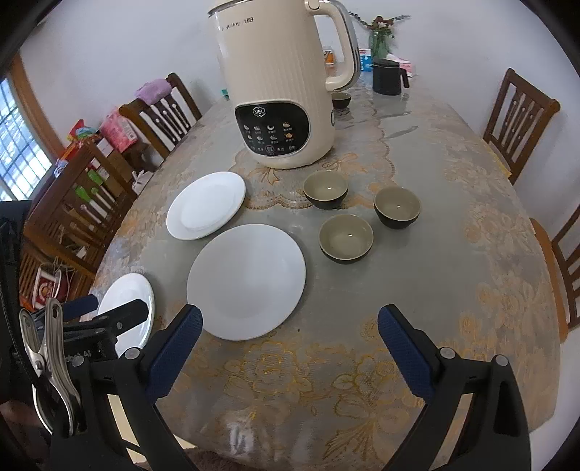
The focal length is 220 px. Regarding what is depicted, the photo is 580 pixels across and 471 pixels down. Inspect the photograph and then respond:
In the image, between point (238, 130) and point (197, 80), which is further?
point (197, 80)

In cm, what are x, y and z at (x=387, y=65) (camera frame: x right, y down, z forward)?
(27.4, -50.4, 43.4)

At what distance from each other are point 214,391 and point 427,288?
0.261 metres

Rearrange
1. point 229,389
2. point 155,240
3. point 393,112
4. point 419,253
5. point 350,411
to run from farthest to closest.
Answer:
point 393,112 → point 155,240 → point 419,253 → point 229,389 → point 350,411

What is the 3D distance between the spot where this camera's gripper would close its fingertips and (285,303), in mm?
100

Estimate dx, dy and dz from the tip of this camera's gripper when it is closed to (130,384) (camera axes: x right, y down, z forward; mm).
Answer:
(-54, 10, -82)

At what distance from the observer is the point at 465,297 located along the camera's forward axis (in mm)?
191

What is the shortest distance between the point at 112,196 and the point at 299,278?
5.998 feet

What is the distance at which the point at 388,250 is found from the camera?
9.72 inches

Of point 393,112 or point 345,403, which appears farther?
point 393,112

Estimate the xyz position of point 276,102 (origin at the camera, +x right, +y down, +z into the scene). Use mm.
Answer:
(-20, -186, 251)

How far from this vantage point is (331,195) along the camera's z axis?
303 millimetres

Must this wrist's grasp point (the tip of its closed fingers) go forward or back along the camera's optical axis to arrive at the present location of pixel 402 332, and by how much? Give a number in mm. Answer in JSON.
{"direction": "back", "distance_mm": 47}

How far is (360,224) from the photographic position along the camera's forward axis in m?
0.242

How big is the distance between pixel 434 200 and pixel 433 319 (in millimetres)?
176

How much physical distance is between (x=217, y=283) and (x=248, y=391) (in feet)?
0.451

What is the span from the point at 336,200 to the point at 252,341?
0.630 feet

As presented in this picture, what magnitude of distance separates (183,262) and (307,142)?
10.09 inches

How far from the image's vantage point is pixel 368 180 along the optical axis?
0.316m

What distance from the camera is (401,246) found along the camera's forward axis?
246 millimetres

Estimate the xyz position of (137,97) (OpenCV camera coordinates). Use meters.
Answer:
(-0.703, -0.667, 0.668)

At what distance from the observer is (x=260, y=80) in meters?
0.233

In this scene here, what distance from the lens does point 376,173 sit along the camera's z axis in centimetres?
32.3

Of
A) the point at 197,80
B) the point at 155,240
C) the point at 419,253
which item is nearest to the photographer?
the point at 419,253

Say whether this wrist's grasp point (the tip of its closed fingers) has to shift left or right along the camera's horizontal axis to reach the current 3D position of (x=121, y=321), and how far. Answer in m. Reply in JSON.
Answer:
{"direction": "left", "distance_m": 0.119}

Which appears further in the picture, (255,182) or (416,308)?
(255,182)

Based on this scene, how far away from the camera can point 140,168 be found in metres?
1.490
